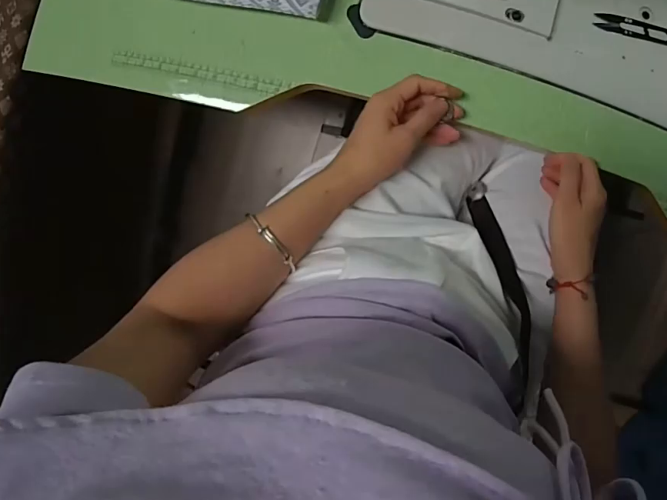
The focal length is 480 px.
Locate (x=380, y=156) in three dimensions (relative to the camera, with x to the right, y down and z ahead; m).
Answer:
(0.042, -0.085, 0.424)

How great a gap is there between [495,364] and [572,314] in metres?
0.085

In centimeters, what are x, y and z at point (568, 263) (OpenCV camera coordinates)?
(21.5, 1.4, 39.7)

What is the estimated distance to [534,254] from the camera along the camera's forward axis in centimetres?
46.4

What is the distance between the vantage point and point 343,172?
16.57 inches

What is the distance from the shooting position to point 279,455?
0.591 ft

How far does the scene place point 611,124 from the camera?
43.2 cm

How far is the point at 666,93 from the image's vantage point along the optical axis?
408mm

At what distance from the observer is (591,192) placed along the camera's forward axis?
1.325ft

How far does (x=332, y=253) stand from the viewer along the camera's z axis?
41.8 cm

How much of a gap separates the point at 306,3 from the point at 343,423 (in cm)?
38.9

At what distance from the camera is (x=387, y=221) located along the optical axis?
461mm

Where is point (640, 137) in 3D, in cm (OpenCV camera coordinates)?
(33.1, -12.4, 42.7)

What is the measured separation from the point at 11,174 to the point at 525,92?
738 mm

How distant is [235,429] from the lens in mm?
187
